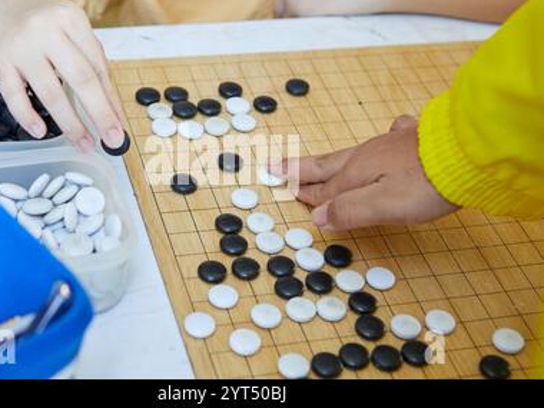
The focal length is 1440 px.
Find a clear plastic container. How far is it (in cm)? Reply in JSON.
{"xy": [60, 162], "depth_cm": 104.8}
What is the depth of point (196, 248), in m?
1.047
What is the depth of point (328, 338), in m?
0.993
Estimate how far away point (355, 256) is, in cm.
106.1
